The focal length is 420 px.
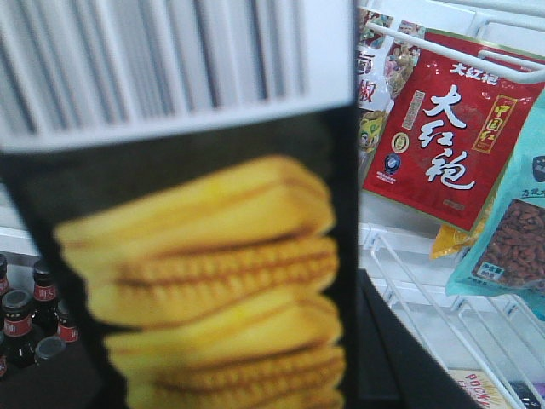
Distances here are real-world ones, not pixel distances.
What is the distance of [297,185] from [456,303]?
2.410 feet

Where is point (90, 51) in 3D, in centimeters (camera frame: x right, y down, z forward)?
(-2.1, -1.6, 5.2)

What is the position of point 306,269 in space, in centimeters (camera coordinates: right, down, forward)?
(0.7, 1.2, 6.2)

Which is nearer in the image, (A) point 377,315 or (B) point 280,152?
(B) point 280,152

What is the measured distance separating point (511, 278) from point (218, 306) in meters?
0.347

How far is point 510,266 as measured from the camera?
33.0cm

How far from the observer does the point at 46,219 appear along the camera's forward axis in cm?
5.7

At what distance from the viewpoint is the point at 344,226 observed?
0.205 ft

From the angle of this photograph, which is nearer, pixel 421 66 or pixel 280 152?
pixel 280 152

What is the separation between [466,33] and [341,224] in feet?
1.636

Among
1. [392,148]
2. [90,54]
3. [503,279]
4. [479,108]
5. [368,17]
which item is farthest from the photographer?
[392,148]

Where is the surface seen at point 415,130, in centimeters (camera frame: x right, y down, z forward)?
(18.8, -6.8, 51.7)

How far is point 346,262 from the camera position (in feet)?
0.211

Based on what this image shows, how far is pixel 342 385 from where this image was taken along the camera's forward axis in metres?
0.067

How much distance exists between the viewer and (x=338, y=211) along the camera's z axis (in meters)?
0.062

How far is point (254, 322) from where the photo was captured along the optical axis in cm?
6.2

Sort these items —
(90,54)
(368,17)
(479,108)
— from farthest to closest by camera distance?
(479,108), (368,17), (90,54)

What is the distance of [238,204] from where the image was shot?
58mm

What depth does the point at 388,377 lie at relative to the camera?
0.068 metres

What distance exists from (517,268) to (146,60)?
361 millimetres

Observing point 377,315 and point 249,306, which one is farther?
point 377,315

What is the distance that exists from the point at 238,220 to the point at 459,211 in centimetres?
53.3

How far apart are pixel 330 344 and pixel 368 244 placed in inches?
22.40
